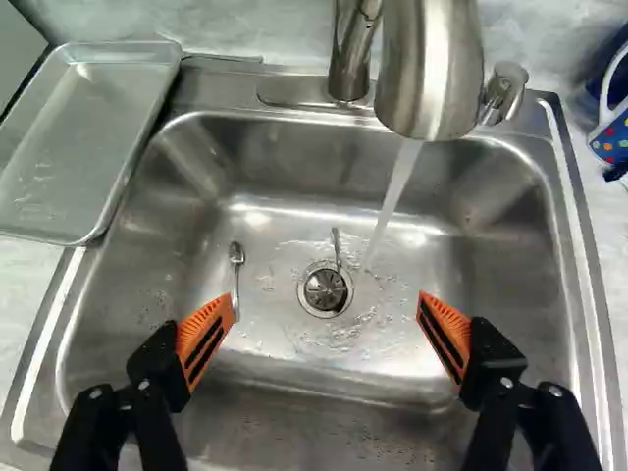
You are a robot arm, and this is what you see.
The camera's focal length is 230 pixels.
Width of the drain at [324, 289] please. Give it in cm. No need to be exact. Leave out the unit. 11
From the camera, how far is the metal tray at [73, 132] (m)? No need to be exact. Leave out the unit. 0.32
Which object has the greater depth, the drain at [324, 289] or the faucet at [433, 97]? drain
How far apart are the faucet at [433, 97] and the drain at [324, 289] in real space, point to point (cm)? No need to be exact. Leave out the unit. 40
